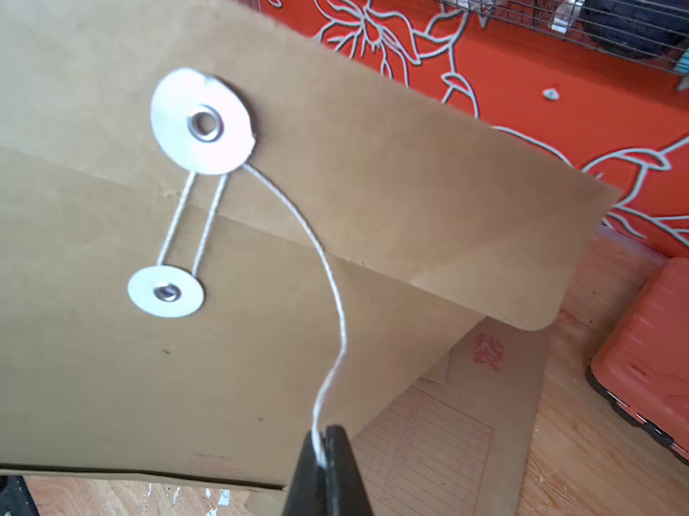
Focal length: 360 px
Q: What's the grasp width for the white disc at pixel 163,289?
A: About 2.4 centimetres
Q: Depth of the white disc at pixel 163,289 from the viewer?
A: About 11.4 centimetres
